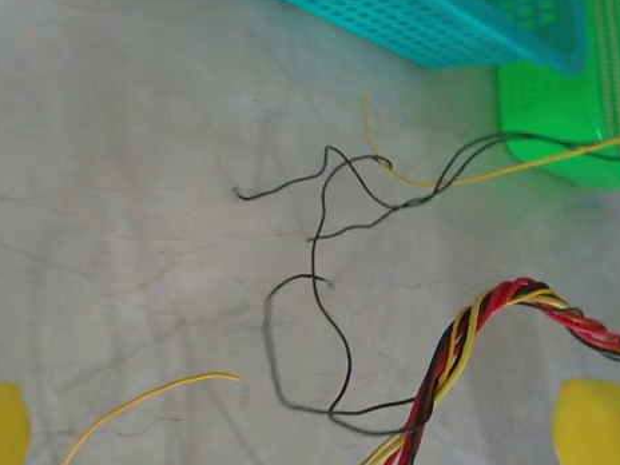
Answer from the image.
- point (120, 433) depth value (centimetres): 23.6
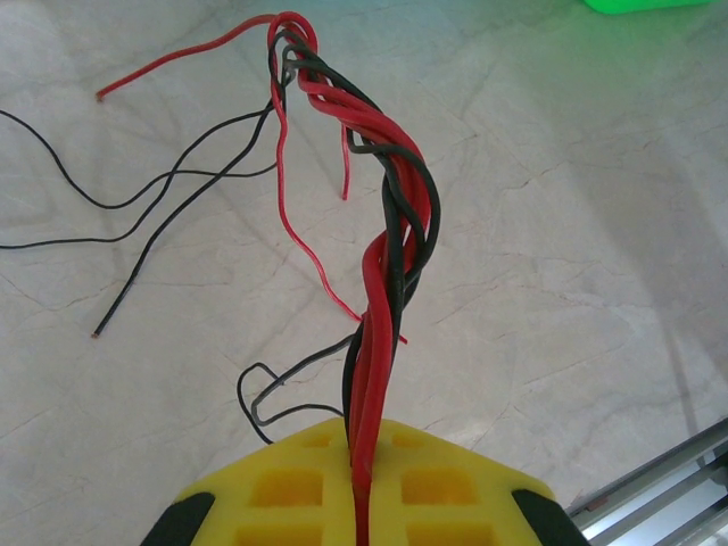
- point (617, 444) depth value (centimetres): 33.8
